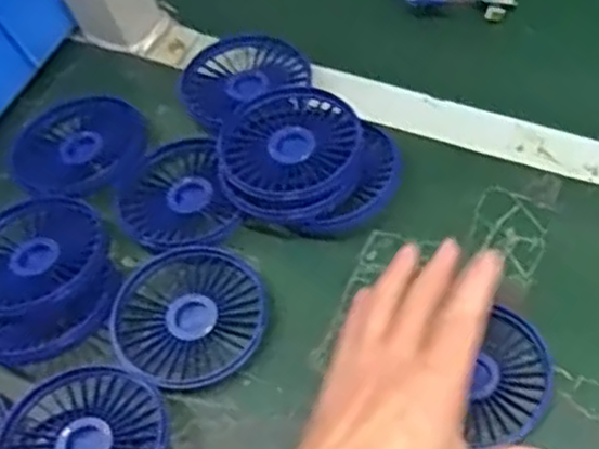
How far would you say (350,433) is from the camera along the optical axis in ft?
1.173

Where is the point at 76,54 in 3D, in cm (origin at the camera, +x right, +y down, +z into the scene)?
(-15.3, -12.0, 65.4)

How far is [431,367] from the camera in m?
0.372

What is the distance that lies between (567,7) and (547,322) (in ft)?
1.675

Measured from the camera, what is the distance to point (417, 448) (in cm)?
34.9

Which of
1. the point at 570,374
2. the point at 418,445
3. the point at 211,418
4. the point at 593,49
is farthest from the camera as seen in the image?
the point at 593,49

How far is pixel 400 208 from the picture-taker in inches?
20.23

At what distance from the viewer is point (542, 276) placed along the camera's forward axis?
18.37 inches

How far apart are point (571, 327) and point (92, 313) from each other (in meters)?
0.279

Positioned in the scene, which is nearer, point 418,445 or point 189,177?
point 418,445

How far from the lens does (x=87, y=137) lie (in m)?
0.594

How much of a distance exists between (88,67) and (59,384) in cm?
26.2

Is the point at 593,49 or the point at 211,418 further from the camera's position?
the point at 593,49

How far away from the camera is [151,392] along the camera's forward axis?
47.2 centimetres

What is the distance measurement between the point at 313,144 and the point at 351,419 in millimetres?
210

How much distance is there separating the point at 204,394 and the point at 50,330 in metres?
0.099

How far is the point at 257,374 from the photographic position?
1.577 feet

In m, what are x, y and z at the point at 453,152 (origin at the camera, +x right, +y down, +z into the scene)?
(0.101, -0.047, 0.519)

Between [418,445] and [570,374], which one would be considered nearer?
[418,445]

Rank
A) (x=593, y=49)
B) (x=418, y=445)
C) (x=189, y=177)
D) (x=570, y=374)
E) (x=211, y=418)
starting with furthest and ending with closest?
(x=593, y=49) > (x=189, y=177) > (x=211, y=418) > (x=570, y=374) > (x=418, y=445)

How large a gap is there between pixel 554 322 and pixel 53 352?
0.948 ft

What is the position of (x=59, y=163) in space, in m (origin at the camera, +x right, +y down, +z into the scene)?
(-0.148, -0.036, 0.580)

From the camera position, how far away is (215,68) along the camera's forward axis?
0.604m
